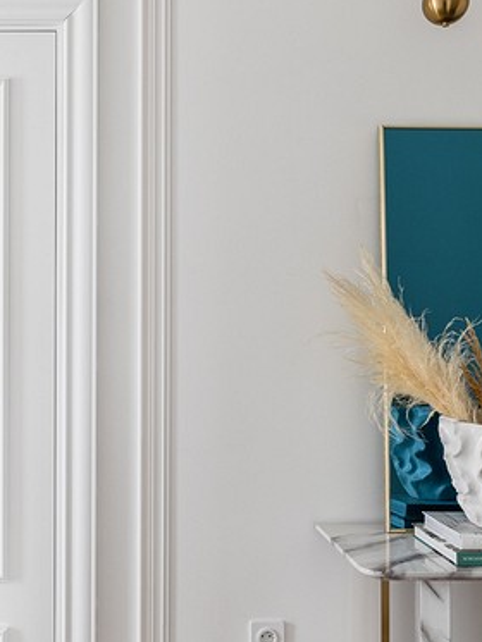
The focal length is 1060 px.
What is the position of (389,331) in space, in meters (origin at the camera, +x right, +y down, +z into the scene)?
(0.32, 0.02, 2.37)

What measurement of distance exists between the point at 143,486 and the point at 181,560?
0.21m

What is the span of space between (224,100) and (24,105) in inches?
19.6

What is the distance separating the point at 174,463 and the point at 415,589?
0.67 m

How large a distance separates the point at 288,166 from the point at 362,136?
0.65 feet

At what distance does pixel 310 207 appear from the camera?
2.68m

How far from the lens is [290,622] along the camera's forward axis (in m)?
2.70

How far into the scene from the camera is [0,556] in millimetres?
2632

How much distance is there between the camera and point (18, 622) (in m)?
2.65

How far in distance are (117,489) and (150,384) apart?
0.28m

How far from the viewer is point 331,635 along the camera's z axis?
8.90 ft

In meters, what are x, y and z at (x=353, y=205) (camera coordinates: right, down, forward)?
(0.28, -0.29, 2.69)

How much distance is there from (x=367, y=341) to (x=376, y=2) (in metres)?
0.86

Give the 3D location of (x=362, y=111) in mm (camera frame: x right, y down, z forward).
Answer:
(300, -525, 2684)

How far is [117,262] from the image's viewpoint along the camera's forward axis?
2630mm

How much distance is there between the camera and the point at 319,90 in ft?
8.77

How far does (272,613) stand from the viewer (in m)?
2.70

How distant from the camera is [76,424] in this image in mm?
2604
